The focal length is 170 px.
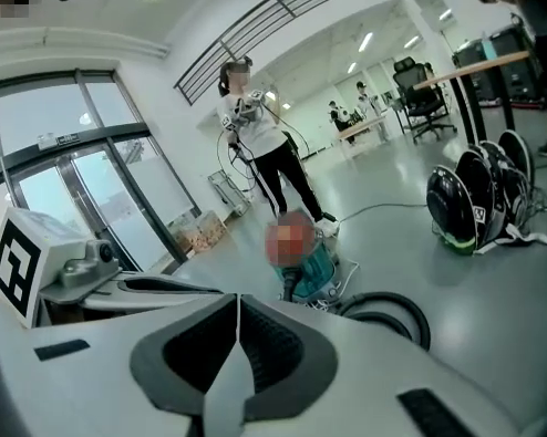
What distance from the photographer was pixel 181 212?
9.277ft

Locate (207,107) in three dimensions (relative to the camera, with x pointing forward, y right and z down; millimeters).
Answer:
(3179, -1414, -2555)

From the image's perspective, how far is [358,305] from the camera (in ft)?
2.48

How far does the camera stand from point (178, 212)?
2.79 m

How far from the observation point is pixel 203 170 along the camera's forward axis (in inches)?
128.62

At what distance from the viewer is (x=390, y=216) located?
119.3cm

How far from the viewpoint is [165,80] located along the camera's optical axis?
2833mm

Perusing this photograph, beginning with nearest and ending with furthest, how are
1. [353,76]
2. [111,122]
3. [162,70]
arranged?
[111,122] → [162,70] → [353,76]

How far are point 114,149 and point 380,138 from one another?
5240 mm

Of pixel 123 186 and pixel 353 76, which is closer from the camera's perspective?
pixel 123 186

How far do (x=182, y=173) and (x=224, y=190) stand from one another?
970 millimetres

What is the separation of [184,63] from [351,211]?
478.5cm

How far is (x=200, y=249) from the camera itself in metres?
2.64

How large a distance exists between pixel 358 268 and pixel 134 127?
3862 mm

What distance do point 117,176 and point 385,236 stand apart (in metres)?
3.35

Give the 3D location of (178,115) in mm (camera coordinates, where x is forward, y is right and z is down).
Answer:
(3009, -2056, -2367)

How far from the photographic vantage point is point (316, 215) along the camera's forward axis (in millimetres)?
1442

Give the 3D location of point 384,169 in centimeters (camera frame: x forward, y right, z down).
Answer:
(193.3, 140.9, -58.8)

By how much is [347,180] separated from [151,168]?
10.750 ft

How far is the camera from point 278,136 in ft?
3.73

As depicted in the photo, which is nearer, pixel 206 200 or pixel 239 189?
pixel 206 200

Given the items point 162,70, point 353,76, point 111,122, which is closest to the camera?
point 111,122

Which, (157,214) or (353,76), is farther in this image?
(353,76)
